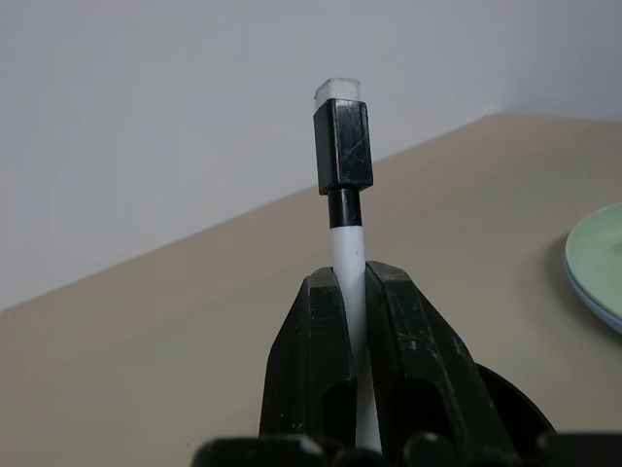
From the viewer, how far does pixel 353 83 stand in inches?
3.94

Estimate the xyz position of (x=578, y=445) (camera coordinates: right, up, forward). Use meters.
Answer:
(0.037, -0.029, 0.052)

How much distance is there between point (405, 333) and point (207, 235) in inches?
21.36

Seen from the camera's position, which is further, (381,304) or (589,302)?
(589,302)

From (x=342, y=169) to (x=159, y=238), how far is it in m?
0.551

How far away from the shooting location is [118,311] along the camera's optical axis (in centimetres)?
44.8

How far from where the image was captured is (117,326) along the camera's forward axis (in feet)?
1.390

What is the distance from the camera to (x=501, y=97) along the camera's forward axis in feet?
2.598

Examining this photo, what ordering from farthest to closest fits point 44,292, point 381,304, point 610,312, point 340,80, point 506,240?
1. point 44,292
2. point 506,240
3. point 610,312
4. point 340,80
5. point 381,304

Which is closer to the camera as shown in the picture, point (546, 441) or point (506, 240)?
point (546, 441)

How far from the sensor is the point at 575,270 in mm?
297

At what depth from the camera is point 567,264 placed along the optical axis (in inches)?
11.81

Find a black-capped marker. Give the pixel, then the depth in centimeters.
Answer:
[341, 145], 9.5 centimeters

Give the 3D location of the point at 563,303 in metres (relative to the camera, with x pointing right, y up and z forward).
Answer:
(0.206, -0.056, 0.310)

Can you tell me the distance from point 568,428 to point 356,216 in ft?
0.760

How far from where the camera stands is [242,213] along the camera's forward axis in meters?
0.631

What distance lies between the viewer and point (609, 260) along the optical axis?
320mm

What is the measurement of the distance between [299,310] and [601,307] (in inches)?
11.06
